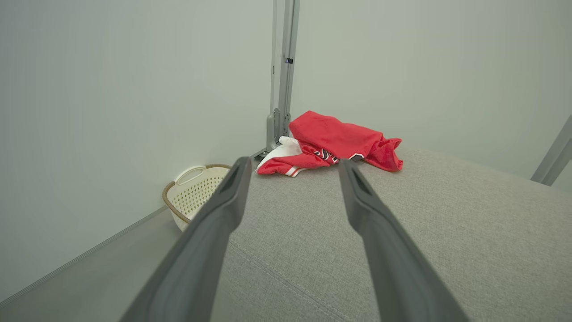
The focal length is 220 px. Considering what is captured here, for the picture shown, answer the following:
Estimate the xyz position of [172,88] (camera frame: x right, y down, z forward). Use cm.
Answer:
(-29.9, -17.2, 58.1)

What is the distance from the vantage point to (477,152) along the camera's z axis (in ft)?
2.334

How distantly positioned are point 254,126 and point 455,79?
72.5 cm

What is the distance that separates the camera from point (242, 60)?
0.763 m

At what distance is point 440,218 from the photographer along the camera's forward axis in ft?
0.999

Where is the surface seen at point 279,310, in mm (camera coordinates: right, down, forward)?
(-6, 178, 243)

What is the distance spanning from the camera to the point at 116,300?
1.555ft

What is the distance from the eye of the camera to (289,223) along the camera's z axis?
300mm

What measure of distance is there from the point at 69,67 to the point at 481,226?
2.402ft

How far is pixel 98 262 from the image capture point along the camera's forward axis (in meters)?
0.523

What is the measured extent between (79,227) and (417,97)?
1.040 meters

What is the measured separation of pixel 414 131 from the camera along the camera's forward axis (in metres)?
0.799

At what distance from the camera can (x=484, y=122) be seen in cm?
67.2

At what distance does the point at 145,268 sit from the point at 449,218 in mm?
668

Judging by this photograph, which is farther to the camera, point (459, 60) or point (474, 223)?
point (459, 60)

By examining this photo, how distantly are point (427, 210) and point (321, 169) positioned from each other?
0.174m

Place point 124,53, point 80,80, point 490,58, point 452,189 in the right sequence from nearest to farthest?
point 452,189 < point 80,80 < point 124,53 < point 490,58

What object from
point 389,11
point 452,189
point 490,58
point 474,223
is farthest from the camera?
point 389,11

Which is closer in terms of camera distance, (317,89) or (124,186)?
(124,186)

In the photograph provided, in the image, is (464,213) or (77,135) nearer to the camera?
(464,213)

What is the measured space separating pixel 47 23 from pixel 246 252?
0.503m

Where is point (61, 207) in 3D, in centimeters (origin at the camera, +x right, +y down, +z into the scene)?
(-47.5, 11.6, 44.7)

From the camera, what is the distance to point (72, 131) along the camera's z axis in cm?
42.8
